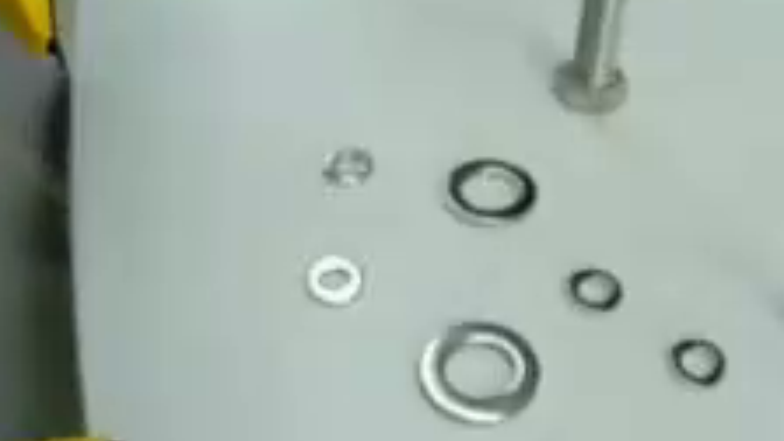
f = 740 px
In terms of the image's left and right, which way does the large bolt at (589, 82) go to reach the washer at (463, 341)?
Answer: Left.
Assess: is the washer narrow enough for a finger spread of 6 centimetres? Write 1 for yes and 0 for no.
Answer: 1
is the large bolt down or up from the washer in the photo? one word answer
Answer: Up.
